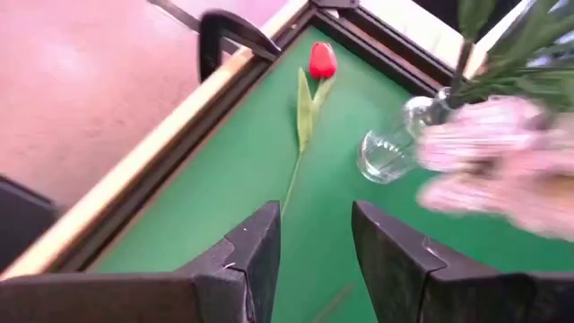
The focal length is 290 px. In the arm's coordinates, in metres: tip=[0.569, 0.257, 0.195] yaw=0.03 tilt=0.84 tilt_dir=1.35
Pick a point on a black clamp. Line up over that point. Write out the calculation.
Black clamp: at (224, 36)
Spot straight below the gripper: (248, 270)
Gap right in the picture ≈ -0.049 m
Gap up in the picture ≈ 0.258 m
Picture right, in the arm's axes = (cos(yaw), sin(yaw)) = (cos(0.03), sin(0.03)) = (1.000, 0.030)
Picture up, in the arm's axes = (-sin(yaw), cos(yaw)) = (-0.030, 1.000)
Move = gap right · picture right + gap up · picture up = -0.049 · (1.000, 0.030) + 0.258 · (-0.030, 1.000) = (-0.057, 0.257) m
New position = tip + move = (0.569, 0.257) + (-0.057, 0.257) = (0.512, 0.514) m
Distance to move = √((-0.057)² + 0.257²) = 0.263 m
Already lined up (within 0.02 m)? 0.263 ≥ 0.02, so no
